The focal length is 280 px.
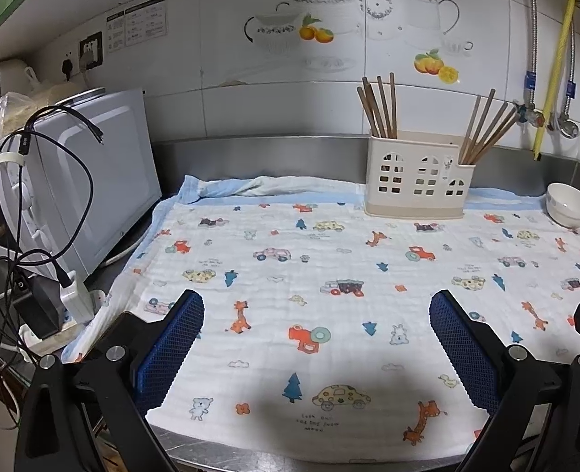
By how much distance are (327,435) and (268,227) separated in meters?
0.34

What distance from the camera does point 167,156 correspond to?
1.886ft

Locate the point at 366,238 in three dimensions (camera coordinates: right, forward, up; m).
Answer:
(0.119, 0.431, -0.005)

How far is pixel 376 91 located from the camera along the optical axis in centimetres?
48.1

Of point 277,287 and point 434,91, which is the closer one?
point 277,287

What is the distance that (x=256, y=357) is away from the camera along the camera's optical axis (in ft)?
0.90

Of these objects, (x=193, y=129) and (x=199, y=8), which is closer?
(x=199, y=8)

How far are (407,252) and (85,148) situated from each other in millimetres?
512

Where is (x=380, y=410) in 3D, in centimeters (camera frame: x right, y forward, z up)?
(7.7, 21.2, -16.1)

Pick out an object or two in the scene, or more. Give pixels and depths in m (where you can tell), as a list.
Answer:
- cartoon-print cloth (336,274): 0.371 m
- white bowl (567,205)
- cream plastic utensil holder (419,177): 0.427 m
- white microwave (71,182)

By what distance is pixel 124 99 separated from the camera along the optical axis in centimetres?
40.1

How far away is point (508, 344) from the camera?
0.774 feet

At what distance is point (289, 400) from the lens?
0.23m

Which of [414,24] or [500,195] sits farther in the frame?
[500,195]

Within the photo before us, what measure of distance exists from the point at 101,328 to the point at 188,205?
1.068ft

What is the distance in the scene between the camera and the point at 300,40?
441mm

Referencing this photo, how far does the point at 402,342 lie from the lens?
27.2cm

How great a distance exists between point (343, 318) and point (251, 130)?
0.42m
